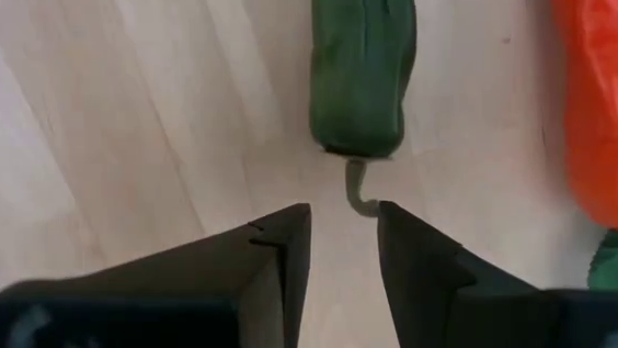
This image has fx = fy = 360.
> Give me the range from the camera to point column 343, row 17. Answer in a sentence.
The distance from the camera to point column 343, row 17 is 10.1 centimeters.
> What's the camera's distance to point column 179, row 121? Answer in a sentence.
The distance between the lens and point column 179, row 121 is 13.3 centimeters.
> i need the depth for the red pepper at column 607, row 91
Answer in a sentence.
Measured from the camera, the red pepper at column 607, row 91 is 11.8 centimeters away.
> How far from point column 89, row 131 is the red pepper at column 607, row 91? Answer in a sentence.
distance from the red pepper at column 607, row 91 to point column 89, row 131 is roughly 18.5 centimeters
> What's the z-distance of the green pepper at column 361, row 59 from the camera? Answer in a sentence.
By my estimate, the green pepper at column 361, row 59 is 10.0 centimeters from the camera.
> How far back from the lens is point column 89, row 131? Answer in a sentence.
From where the picture was taken, point column 89, row 131 is about 13.3 centimeters away.
